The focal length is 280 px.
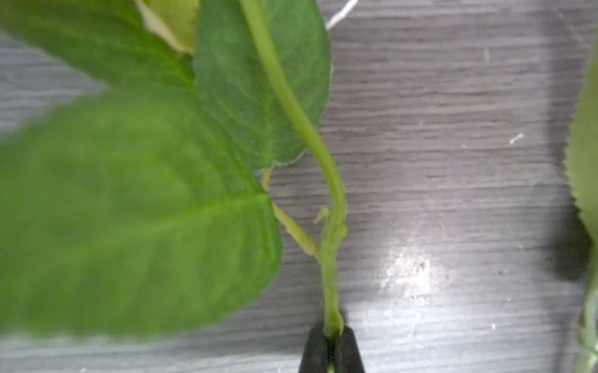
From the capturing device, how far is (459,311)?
0.303ft

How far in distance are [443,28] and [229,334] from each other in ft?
0.362

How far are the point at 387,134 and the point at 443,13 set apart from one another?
1.25 inches

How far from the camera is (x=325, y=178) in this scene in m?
0.080

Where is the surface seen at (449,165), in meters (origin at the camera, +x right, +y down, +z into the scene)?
(0.046, -0.006, 0.078)

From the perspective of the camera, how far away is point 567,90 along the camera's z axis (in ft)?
0.231

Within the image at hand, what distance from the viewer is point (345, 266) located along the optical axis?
8.9cm

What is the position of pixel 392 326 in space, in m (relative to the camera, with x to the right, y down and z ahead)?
(0.034, 0.047, 0.095)

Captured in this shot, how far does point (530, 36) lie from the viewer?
0.068 m

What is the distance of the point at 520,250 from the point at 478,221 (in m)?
0.019

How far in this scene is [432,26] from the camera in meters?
0.069

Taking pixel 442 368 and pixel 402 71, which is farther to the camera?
pixel 442 368

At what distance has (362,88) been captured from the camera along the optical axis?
0.074 meters

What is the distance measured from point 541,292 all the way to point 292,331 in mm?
89

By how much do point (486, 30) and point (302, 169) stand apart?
6.0cm

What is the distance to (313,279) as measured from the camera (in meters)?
0.091

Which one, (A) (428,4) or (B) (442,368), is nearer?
(A) (428,4)

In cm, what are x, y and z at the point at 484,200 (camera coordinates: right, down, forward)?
(5.8, 0.4, 8.0)

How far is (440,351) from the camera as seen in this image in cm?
9.7

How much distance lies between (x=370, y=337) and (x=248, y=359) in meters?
0.044
